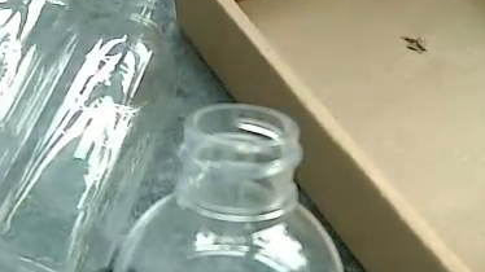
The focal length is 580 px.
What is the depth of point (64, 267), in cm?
19.1
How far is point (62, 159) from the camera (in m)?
0.210
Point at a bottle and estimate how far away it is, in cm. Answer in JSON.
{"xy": [47, 226], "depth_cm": 19.8}
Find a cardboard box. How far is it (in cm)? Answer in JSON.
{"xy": [419, 5], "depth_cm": 25.9}
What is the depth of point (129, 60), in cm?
23.4
